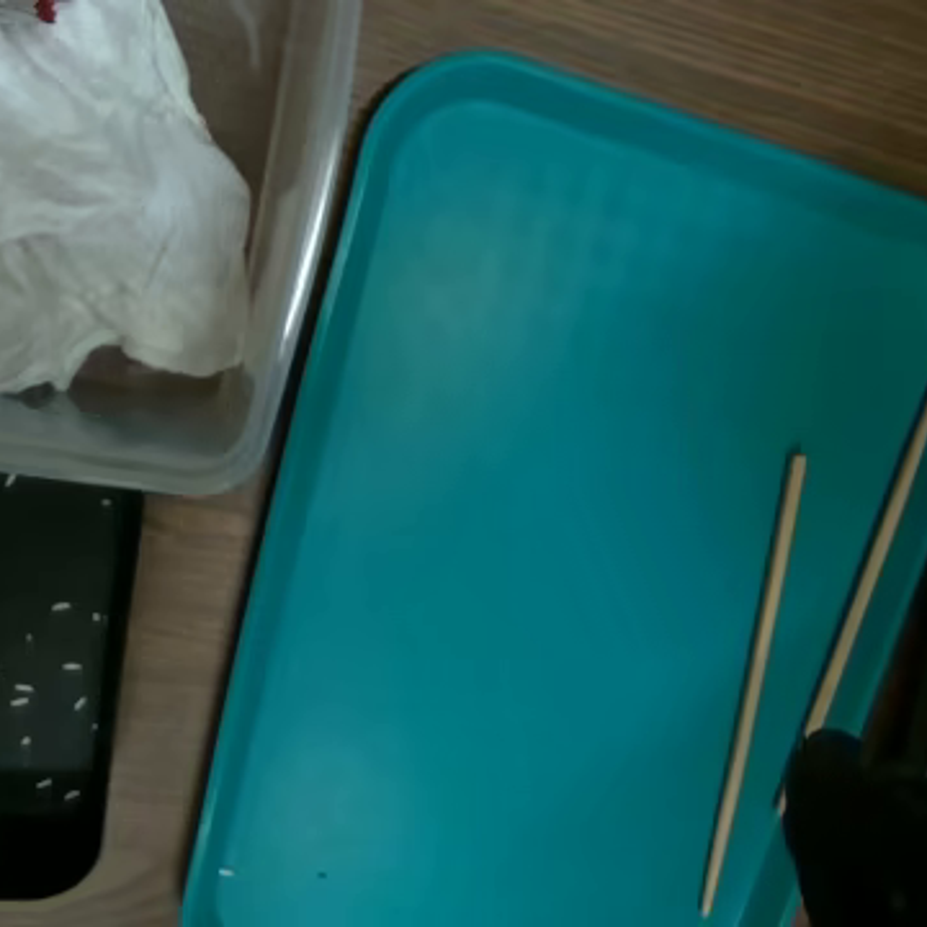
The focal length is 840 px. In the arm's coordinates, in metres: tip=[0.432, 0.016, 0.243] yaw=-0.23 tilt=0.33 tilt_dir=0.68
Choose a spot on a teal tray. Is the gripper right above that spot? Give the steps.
Teal tray: at (642, 305)
Going straight down, the gripper lands at: (260, 432)
Error right in the image ≈ 0.159 m
Error up in the image ≈ 0.051 m
Image right, in the arm's axes = (cos(yaw), sin(yaw)) = (cos(-0.23), sin(-0.23)) = (0.974, -0.228)
Image up, in the arm's axes = (-sin(yaw), cos(yaw)) = (0.228, 0.974)
Move = error right × image right + error up × image up = 0.159 × (0.974, -0.228) + 0.051 × (0.228, 0.974) = (0.166, 0.013) m
New position = tip + move = (0.432, 0.016) + (0.166, 0.013) = (0.598, 0.029) m
Length of the move = √(0.166² + 0.013²) = 0.167 m
Lined up (within 0.02 m)? 0.167 ≥ 0.02, so no
